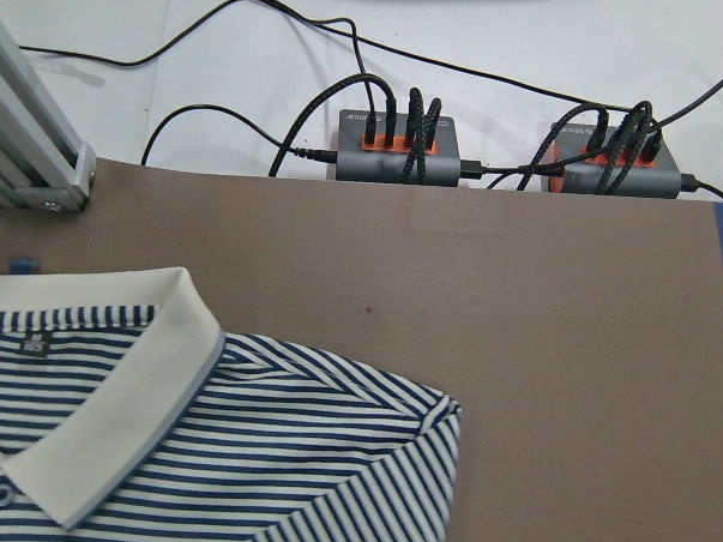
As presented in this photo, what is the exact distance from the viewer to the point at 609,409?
0.30m

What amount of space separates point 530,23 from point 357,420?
0.42 m

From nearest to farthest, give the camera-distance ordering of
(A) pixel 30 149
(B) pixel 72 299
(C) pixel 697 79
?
(A) pixel 30 149
(B) pixel 72 299
(C) pixel 697 79

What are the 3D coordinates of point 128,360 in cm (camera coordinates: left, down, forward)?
(11.5, 4.4, 27.2)

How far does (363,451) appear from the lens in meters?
0.28

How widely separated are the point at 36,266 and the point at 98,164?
2.51 inches

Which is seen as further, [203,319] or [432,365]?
[432,365]

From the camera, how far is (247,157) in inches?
17.37

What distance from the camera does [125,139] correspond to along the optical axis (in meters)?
0.44

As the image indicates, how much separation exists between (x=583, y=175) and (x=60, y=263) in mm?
363

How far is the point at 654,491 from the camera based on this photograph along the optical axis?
11.20 inches

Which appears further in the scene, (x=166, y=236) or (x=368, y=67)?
(x=368, y=67)

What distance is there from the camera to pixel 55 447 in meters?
0.26

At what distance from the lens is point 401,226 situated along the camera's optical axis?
12.66 inches

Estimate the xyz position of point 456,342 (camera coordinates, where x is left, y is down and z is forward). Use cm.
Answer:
(-5.2, 3.9, 30.2)

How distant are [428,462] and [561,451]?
2.80 inches

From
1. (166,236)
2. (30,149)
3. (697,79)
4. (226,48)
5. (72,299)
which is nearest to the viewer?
(30,149)

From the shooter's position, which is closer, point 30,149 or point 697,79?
point 30,149

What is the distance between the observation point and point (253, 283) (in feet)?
1.00

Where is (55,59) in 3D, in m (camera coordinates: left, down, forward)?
(0.257, -0.178, 0.463)

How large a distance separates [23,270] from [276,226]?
0.14 metres

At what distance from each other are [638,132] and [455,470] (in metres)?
0.27

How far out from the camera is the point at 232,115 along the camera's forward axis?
455 millimetres
